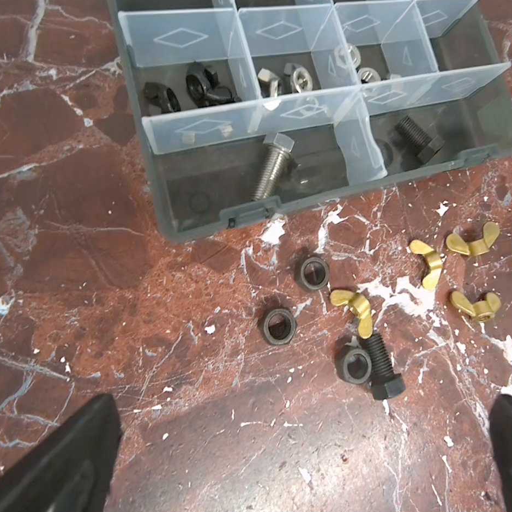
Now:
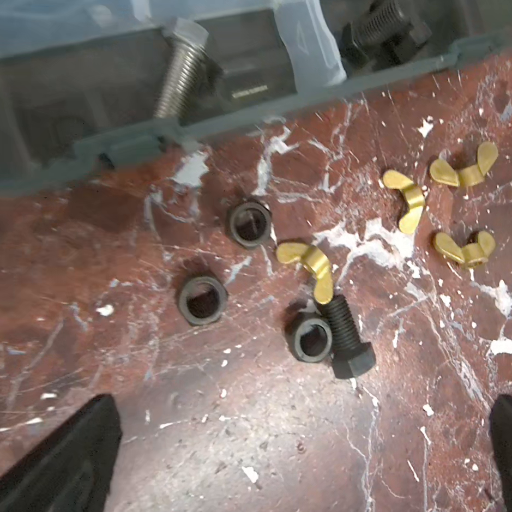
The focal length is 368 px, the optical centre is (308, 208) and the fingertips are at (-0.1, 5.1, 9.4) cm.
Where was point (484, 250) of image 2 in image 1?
[491, 307]
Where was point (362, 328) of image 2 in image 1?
[394, 363]
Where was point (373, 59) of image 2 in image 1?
[400, 155]
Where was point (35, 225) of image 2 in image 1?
[171, 264]
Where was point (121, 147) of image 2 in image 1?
[244, 215]
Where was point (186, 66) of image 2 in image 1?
[277, 163]
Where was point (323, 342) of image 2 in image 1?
[365, 368]
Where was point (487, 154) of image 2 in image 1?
[491, 231]
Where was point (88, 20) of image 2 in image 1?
[219, 133]
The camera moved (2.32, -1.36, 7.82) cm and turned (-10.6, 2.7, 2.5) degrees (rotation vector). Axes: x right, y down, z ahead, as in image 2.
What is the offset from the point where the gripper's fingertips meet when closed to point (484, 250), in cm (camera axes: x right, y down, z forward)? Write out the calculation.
In image 1: (491, 307)
Lens distortion: small, but non-square pixels can throw off triangulation
Depth by eye ≈ 24.6 cm
Right of the camera ≈ 11.8 cm
Down from the camera ≈ 2.6 cm
Offset = (right, down, depth) - fingertips = (11.8, 2.6, 24.6) - (-0.1, 5.1, 9.4) = (11.9, -2.5, 15.2) cm
Between the fingers? no
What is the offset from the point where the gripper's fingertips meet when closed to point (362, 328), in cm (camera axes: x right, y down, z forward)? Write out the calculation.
In image 1: (394, 363)
Lens distortion: small, but non-square pixels can throw off triangulation
Depth by eye ≈ 22.9 cm
Right of the camera ≈ 3.4 cm
Down from the camera ≈ 7.0 cm
Offset = (right, down, depth) - fingertips = (3.4, 7.0, 22.9) - (-0.1, 5.1, 9.4) = (3.5, 1.9, 13.5) cm
Between the fingers? no
